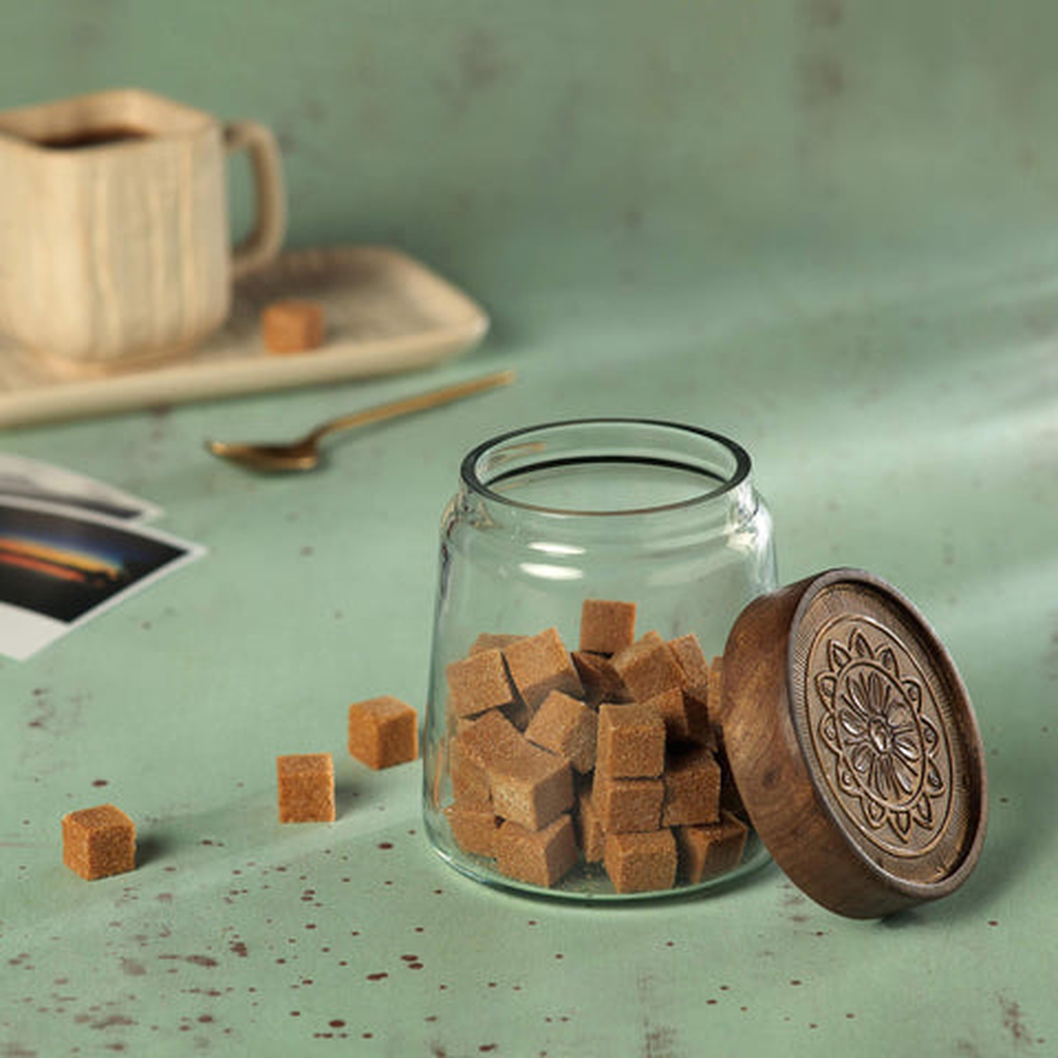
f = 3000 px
How far back from the lens is the pile of sugar cubes in jar located at (589, 759)? A rough figure will do. Use a full sentence. The depth of the pile of sugar cubes in jar located at (589, 759) is 78 cm.
Camera distance of the clear glass jar located at (534, 591)? A rough figure will do. Use a full sentence. The clear glass jar located at (534, 591) sits 81 cm from the camera.
How far from the camera would you say the loose sugar cube on table located at (98, 843) is? A rough figure will do. Use a full sentence. From the lens, the loose sugar cube on table located at (98, 843) is about 81 cm away.
Could you work out the distance between the clear glass jar located at (534, 591) and the loose sugar cube on table located at (98, 843)? A rough figure will do. Use a full sentence. The loose sugar cube on table located at (98, 843) lies at a distance from the clear glass jar located at (534, 591) of about 14 cm.
How much deeper does the surface at (360, 351) sit in the image than the surface at (611, 488)? A rough figure will do. Use a full sentence. The extra depth of the surface at (360, 351) over the surface at (611, 488) is 32 cm.
Tell which is farther away: the surface at (69, 640) or the wooden jar lid located at (851, 746). Use a full sentence. Of the surface at (69, 640) and the wooden jar lid located at (851, 746), the more remote from the camera is the surface at (69, 640).
